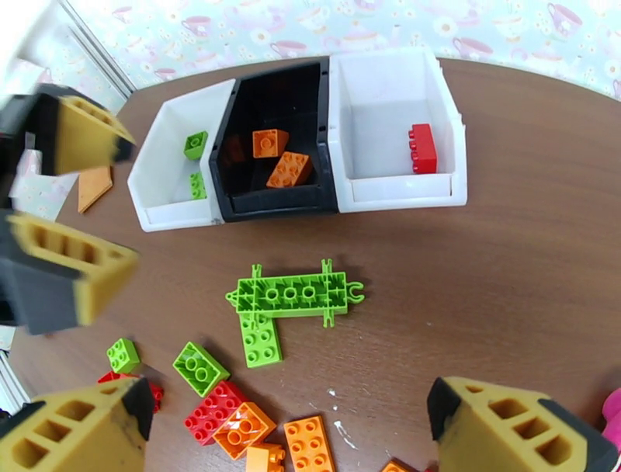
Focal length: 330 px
Input: To put the small green cube seen at 195,143 at the image centre by turning the camera, should the camera turn left or right?
A: left B: right
Output: A
Input: Assuming the small green brick seen at 195,364 and the small green cube seen at 195,143 were identical in real size, which would cover fewer pixels, the small green brick seen at 195,364 or the small green cube seen at 195,143?
A: the small green cube B: the small green brick
Output: A
Input: If the red block seen at 225,399 and the small green cube seen at 195,143 swapped places, would the red block seen at 225,399 end up farther from the camera than it is now?
A: yes B: no
Output: A
Input: From the camera's view, if a tape measure were pulled out from the gripper to reach the small green cube seen at 195,143, which way would it extend, right or left?
A: right B: left
Output: B
